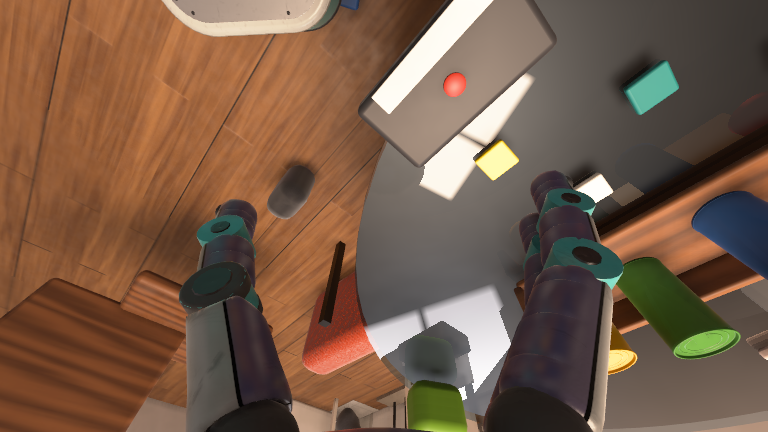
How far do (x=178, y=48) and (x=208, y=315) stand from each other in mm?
1249

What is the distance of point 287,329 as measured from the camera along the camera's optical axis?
1.919 m

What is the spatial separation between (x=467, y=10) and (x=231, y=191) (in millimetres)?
1293

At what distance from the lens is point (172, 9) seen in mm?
691

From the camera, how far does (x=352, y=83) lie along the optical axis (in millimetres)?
1008

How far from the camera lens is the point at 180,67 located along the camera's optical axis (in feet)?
3.234

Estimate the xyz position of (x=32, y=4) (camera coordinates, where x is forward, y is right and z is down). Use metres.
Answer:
(0.887, -1.110, -0.668)

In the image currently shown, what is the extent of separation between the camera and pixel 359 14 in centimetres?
89.0

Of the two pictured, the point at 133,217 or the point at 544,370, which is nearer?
the point at 544,370

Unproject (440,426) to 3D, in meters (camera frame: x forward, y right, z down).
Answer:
(0.611, 0.123, 0.458)

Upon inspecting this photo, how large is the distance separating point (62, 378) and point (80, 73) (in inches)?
39.51

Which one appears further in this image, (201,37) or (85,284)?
(85,284)

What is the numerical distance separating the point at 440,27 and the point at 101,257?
2092 millimetres

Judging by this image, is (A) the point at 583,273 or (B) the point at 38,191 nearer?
(A) the point at 583,273

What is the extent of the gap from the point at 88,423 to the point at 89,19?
1.220m

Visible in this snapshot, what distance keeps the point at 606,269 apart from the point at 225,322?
8.9cm

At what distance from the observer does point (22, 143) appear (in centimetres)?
115.9

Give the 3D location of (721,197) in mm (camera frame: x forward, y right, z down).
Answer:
(355, 427, -23)

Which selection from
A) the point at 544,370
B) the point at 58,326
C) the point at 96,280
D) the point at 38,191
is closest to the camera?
the point at 544,370

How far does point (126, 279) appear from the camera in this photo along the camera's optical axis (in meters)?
1.643

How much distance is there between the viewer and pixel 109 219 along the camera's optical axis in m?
1.385

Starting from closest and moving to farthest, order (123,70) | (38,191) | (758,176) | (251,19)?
(758,176) < (251,19) < (123,70) < (38,191)

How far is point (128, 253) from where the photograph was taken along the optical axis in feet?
4.984
